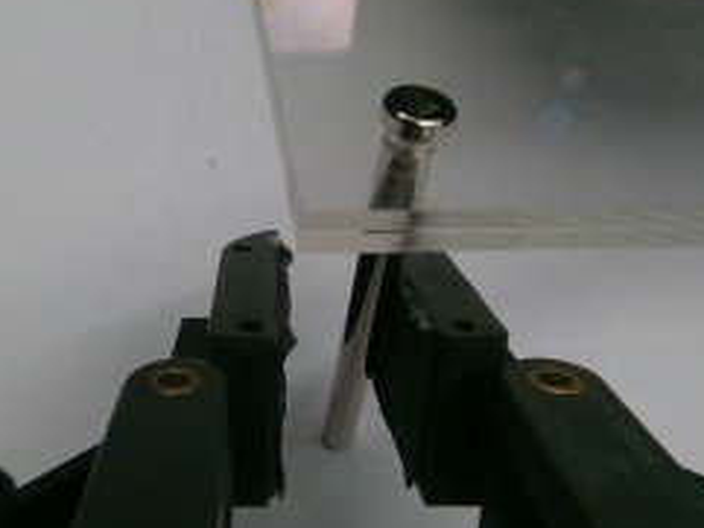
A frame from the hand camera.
Prompt: Along the viewing direction, how far away is point <205, 118>? I need it in meters. No need to be exact. Leave out the unit.
Response: 0.16

Prompt: What's the distance between point <205, 118> and point <24, 240>? I need it in meters. No need to be exact. Leave out the unit.
Response: 0.05

Prompt: How far do you reckon point <71, 176> is from point <68, 450>? I need it in meters. No need to be exact. Leave out the unit.
Response: 0.06

Prompt: What depth would a depth sensor at the camera report for point <24, 240>? I need it in meters. No need to be exact. Leave out the unit.
Response: 0.13

Prompt: Which object, point <68, 450> or point <77, 100>, has more distance to the camera?
Response: point <77, 100>

Prompt: Taking depth into account, what's the distance between point <533, 319> and point <661, 287>? I need it in meters. No need to be exact. Leave out the unit.
Response: 0.04

Prompt: Quick one: depth of point <533, 319>? I need it in meters. No need to be exact. Leave out the unit.
Response: 0.14

